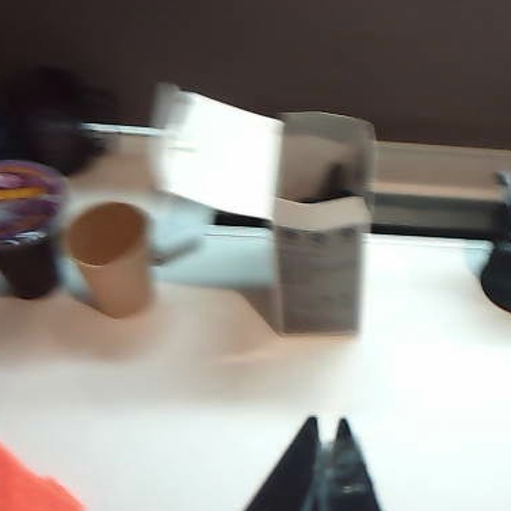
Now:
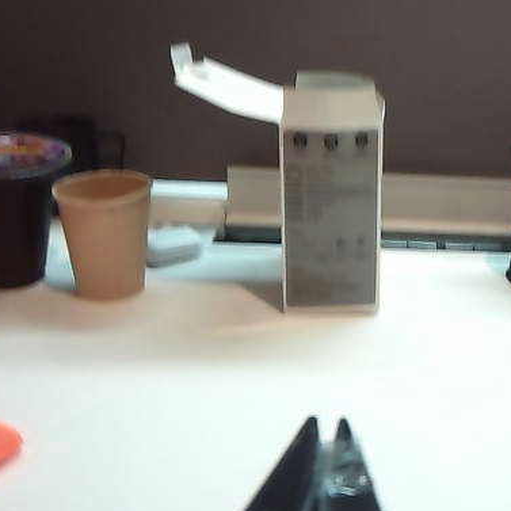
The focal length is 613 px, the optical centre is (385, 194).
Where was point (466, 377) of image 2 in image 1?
[427, 421]
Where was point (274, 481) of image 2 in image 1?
on the gripper
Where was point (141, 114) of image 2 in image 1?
[131, 74]
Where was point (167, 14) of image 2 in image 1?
out of view
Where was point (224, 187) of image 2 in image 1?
hidden
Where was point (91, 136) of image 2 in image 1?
[83, 98]
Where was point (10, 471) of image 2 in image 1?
out of view
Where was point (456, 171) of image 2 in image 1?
[449, 134]
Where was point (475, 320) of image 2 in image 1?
[443, 343]
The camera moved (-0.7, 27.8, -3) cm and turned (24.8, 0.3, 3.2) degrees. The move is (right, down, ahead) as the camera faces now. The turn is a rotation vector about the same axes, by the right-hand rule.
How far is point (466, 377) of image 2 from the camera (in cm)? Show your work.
In image 1: (427, 421)
Lens distortion: small
With the camera's turn undone = (427, 421) rotated by (-24.8, -0.3, -3.2) degrees = (463, 805)
Shift in y = 805 - 377 = 428 px
Pixels from centre = 805 - 194 = 611 px
Depth = (focal length * move down - pixels from centre * move ahead) / shift = (613 * 27.8 - 611 * (-3)) / 428 = (17041.4 - (-1833)) / 428 = 18874.4 / 428 = 44.1 cm
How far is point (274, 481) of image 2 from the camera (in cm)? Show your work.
In image 1: it moves with the camera, so can't triangulate
Estimated depth: about 8.0 cm
